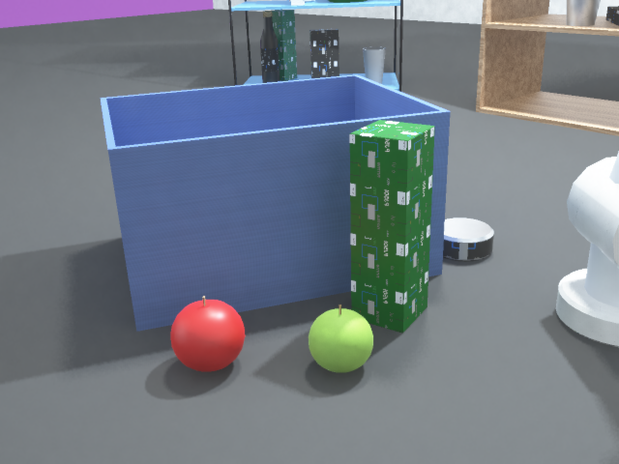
1. How far off is the spot at pixel column 559, row 267 from whoever took this picture? Reply in plain English.
880 millimetres from the camera.
2. What's the depth of the can located at column 467, row 240 in this frame? Reply in plain English.
891 millimetres, roughly.
3. Estimate how far from the lens the box located at column 391, row 221 is. Reply in plain English.
The camera is 696 millimetres from the box located at column 391, row 221.
4. what is distance of the spot at pixel column 567, row 262 to the camera
Reply in plain English.
It's about 892 millimetres away.
